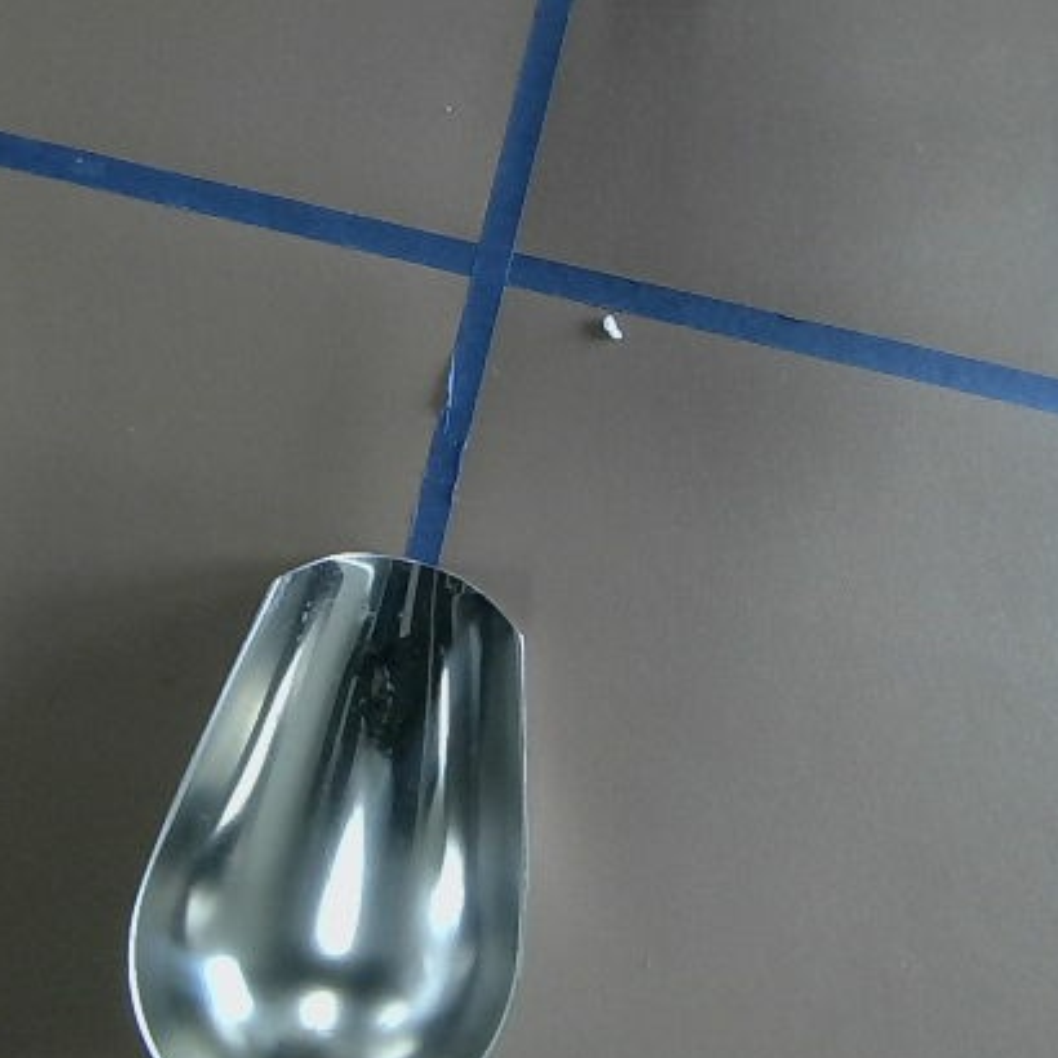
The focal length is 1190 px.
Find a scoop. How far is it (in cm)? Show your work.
Location: (336, 878)
Edges: (161, 833), (525, 833)
Size in pixels = 525 − 161 = 364 px
Actual size ≈ 9.5 cm
Distance from the camera = focal length × actual size ÷ size in pixels = 1190 × 9.5 ÷ 364 = 31.1 cm
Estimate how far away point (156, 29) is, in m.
0.35
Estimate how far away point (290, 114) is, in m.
0.35
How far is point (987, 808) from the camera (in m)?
0.34
